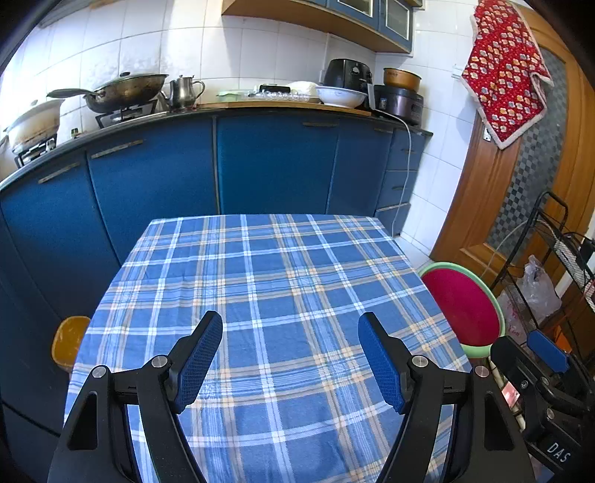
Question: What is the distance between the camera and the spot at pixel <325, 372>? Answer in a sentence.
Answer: Measured from the camera, the spot at pixel <325, 372> is 24.3 centimetres away.

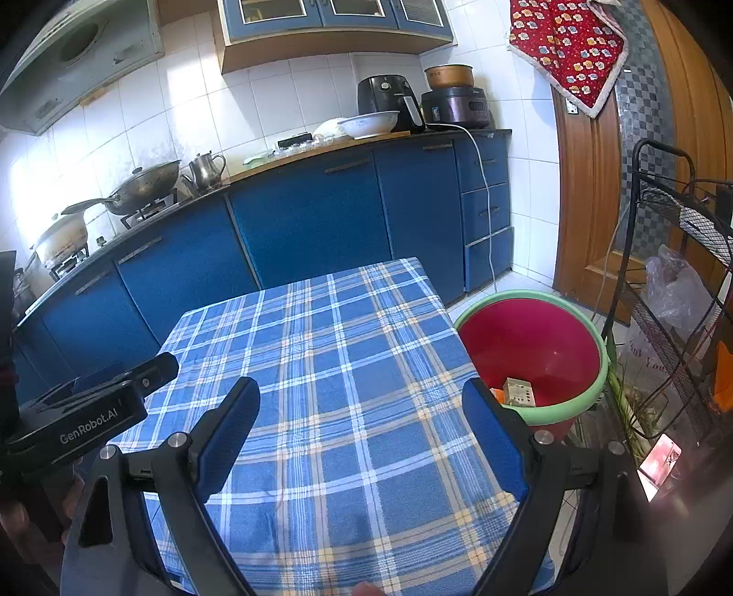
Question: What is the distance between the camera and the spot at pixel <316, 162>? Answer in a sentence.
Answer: Measured from the camera, the spot at pixel <316, 162> is 73.0 centimetres away.

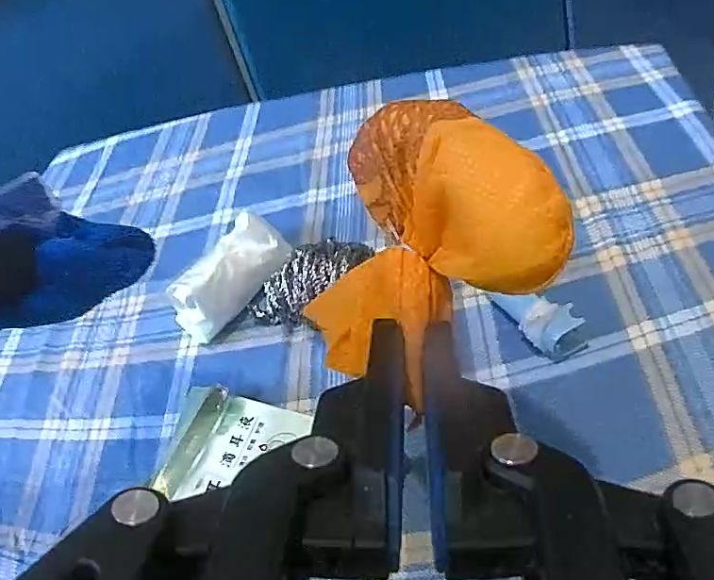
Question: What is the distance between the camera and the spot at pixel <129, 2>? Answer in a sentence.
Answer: Measured from the camera, the spot at pixel <129, 2> is 55.9 centimetres away.

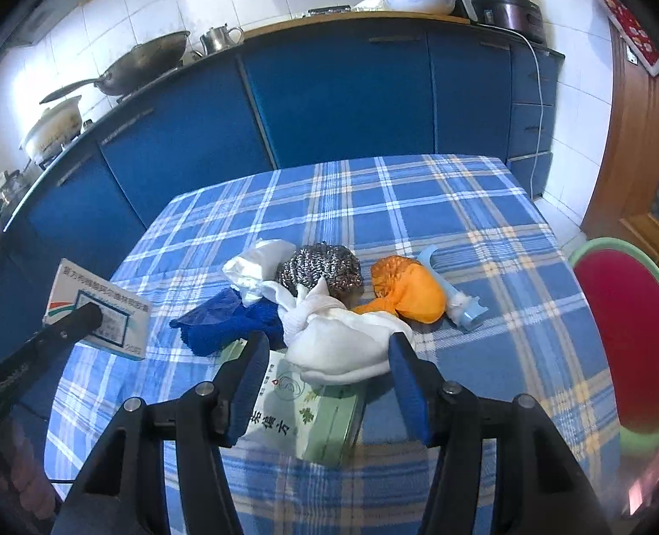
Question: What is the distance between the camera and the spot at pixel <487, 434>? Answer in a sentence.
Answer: Measured from the camera, the spot at pixel <487, 434> is 5.9 centimetres away.

